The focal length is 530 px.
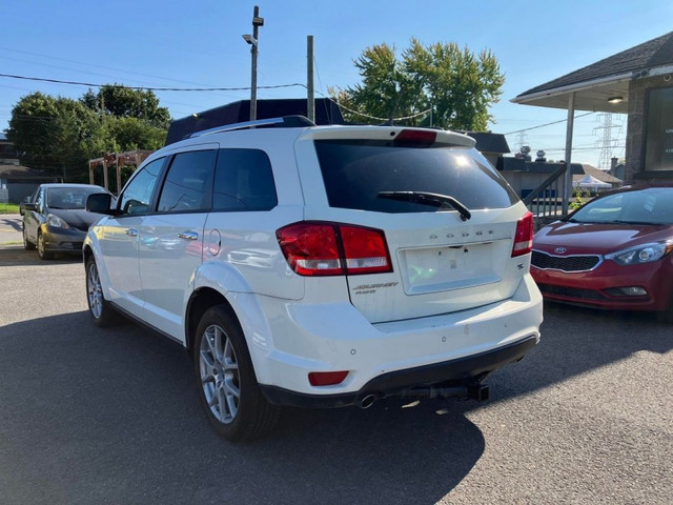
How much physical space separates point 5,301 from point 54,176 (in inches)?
2149

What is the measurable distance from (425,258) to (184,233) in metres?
1.64

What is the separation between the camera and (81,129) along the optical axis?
169 ft

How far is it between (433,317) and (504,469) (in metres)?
0.89

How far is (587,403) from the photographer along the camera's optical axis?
140 inches

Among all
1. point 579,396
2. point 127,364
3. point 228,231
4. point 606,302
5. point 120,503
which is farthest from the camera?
point 606,302

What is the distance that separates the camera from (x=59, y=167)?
53.0 metres

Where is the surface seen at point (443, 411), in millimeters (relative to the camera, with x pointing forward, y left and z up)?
(3488, -705, -1053)

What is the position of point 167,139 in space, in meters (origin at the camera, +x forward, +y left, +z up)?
(18.67, 5.97, 4.00)

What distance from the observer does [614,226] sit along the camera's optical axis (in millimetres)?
6098

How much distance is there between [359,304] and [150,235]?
214 centimetres

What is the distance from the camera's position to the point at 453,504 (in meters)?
2.48

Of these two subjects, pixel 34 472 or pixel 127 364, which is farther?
pixel 127 364

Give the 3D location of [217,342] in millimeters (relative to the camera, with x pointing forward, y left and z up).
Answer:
(3170, 717, -540)

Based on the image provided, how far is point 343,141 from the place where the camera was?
113 inches

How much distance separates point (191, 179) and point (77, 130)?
53992mm

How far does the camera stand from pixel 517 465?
9.25ft

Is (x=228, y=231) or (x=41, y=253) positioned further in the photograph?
(x=41, y=253)

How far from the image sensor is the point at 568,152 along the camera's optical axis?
12.9m

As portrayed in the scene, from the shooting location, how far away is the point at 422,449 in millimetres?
2998

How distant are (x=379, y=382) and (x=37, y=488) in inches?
71.5

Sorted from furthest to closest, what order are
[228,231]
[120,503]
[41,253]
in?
[41,253], [228,231], [120,503]

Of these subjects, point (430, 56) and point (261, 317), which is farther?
point (430, 56)
